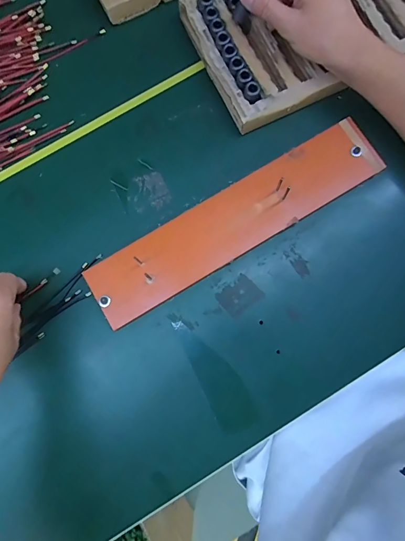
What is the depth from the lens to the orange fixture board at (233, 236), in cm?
38.6
